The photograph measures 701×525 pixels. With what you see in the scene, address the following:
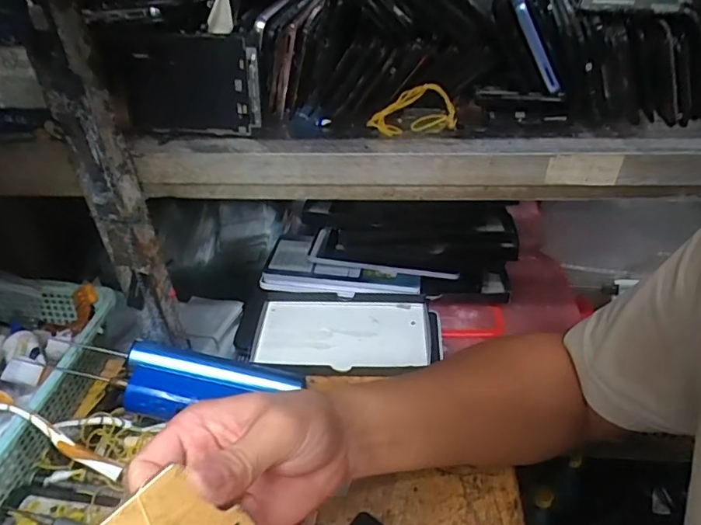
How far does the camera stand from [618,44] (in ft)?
1.152

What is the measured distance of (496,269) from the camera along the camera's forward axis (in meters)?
0.560

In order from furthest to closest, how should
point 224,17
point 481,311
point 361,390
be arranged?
point 481,311 > point 224,17 > point 361,390

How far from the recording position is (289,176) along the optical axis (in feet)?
1.249

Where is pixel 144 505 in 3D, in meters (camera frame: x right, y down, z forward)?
(-0.088, 0.105, 0.219)

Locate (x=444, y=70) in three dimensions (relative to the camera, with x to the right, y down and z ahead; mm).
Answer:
(73, -149, 396)

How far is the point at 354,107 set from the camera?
0.401 meters

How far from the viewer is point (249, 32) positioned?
0.389 meters

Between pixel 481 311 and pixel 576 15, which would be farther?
pixel 481 311

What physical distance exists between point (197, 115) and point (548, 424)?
35.4 centimetres

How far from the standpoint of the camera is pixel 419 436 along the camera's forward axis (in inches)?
13.75

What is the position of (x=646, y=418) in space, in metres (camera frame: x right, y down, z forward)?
(0.209, 0.110, 0.359)

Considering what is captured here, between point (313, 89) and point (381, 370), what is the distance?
0.257 m

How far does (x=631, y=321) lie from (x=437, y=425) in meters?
0.149

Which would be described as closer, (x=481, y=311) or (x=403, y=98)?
(x=403, y=98)

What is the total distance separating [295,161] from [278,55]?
0.086m

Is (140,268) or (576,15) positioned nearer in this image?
(576,15)

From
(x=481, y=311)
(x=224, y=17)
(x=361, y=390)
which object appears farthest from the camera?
(x=481, y=311)

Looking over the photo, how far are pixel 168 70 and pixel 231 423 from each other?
0.844 ft

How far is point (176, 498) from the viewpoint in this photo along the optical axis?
0.225m

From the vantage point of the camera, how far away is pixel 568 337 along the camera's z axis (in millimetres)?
411

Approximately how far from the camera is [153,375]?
1.387 feet

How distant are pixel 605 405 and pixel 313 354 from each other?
0.261 m
